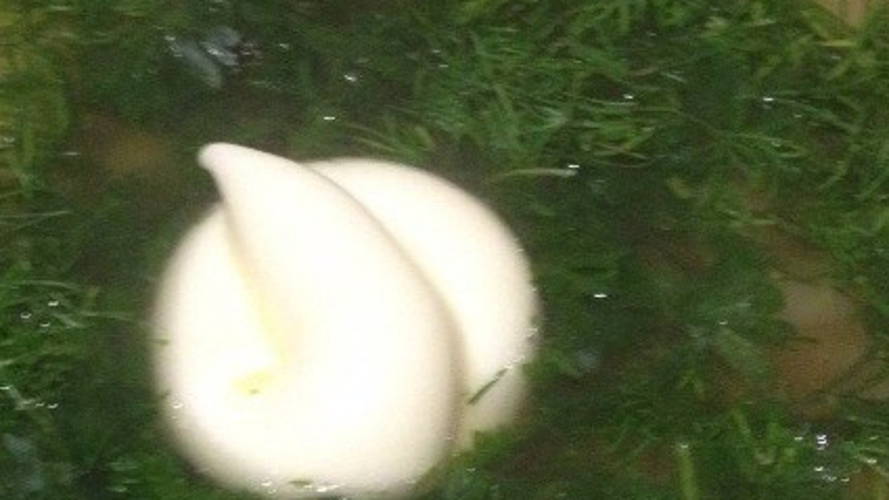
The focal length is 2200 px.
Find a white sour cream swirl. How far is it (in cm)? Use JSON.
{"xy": [337, 327], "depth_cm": 17.0}
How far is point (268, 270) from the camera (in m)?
0.17
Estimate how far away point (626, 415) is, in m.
0.18
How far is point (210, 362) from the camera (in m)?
0.17
